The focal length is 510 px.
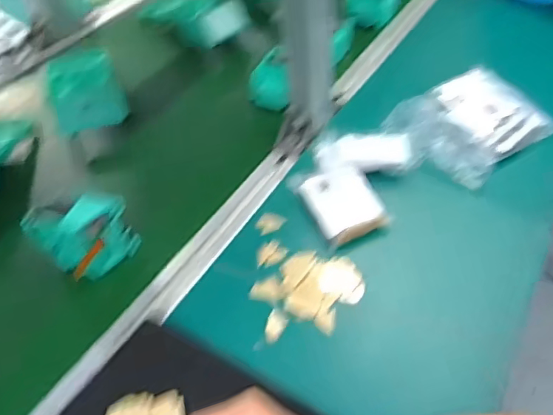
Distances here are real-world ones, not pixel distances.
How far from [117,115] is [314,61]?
26.6 cm

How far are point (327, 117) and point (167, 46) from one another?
0.330 metres

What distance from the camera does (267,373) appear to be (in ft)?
1.526

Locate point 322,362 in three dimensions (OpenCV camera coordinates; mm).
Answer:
(44, 138, 474)

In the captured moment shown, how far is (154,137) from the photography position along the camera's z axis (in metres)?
0.689

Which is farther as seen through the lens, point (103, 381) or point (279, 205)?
point (279, 205)

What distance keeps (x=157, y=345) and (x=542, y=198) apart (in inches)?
17.00

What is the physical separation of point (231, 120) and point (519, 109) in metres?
0.374

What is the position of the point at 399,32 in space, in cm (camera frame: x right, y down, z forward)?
(19.9, -28.4, 79.5)

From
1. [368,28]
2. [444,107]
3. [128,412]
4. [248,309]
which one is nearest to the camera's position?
[128,412]

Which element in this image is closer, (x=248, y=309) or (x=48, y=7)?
(x=248, y=309)

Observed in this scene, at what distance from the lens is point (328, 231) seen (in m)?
0.543

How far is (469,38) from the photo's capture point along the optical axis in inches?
38.02

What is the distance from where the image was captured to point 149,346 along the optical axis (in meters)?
0.487

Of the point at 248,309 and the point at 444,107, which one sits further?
the point at 444,107

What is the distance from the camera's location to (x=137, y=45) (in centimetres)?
82.9

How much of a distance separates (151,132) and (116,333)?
0.935 feet

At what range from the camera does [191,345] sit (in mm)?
488

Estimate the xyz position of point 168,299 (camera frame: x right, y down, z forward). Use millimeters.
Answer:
(-98, 86, 518)

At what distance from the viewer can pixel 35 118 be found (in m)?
0.685

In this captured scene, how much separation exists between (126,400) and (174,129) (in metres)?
0.344

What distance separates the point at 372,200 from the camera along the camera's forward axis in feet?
1.814

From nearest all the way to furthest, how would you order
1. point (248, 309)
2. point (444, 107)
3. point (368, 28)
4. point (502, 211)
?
point (248, 309) < point (502, 211) < point (444, 107) < point (368, 28)
